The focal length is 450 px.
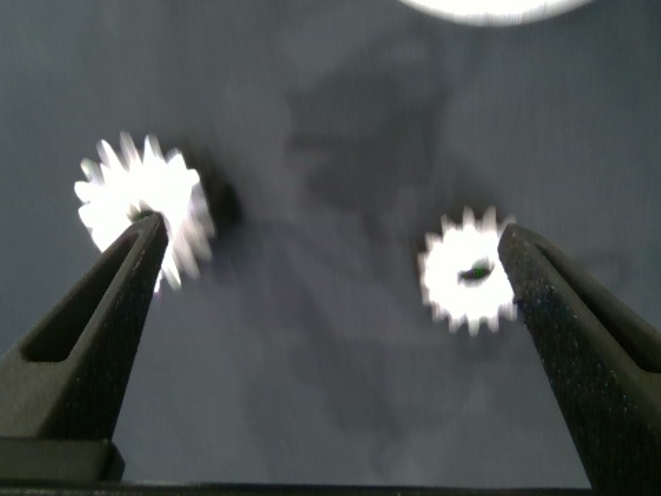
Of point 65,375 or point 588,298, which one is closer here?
point 65,375

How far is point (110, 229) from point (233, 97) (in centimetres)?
7.0

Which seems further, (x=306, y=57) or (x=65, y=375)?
(x=306, y=57)

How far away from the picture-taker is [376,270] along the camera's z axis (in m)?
0.196

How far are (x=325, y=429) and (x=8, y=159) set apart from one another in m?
0.193

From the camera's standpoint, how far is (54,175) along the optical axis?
0.184 meters

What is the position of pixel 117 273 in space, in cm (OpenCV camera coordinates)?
(-4.7, 0.6, 9.5)

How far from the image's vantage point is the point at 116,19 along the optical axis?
0.164 meters

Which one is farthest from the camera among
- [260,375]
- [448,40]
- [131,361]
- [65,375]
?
[260,375]

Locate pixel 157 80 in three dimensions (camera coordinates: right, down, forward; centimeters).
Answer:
(-6.9, -6.6, 17.1)

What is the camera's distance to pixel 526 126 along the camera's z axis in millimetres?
176

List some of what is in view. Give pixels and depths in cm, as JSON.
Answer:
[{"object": "larger gear", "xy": [139, 200], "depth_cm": 15.7}]

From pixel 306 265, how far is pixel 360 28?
0.096 m

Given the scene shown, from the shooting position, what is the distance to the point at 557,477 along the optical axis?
9.04 inches

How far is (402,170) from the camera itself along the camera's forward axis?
0.595 feet

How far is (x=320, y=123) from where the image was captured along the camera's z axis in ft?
0.577

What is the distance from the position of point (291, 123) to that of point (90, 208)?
0.083 metres

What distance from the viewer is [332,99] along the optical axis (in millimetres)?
173
